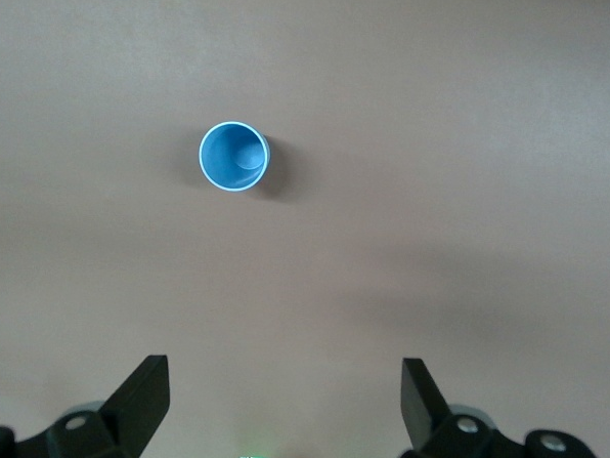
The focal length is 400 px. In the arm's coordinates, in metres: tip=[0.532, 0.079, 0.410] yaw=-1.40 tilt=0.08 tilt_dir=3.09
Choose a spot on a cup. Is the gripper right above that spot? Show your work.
Cup: at (233, 153)
Going straight down, the gripper lands at: (309, 207)
Offset right in the picture ≈ -0.103 m
Offset up in the picture ≈ 0.077 m
Picture right, in the arm's axes = (cos(yaw), sin(yaw)) = (cos(-1.40), sin(-1.40)) = (0.170, -0.985)
Picture up, in the arm's axes = (-sin(yaw), cos(yaw)) = (0.985, 0.170)
Move = offset right * picture right + offset up * picture up = -0.103 * (0.170, -0.985) + 0.077 * (0.985, 0.170) = (0.058, 0.115) m
Goal = tip + move = (0.532, 0.079) + (0.058, 0.115) = (0.590, 0.194) m
Length of the move = sqrt(0.058^2 + 0.115^2) = 0.129 m
Lined up (within 0.02 m)? 0.129 >= 0.02, so no
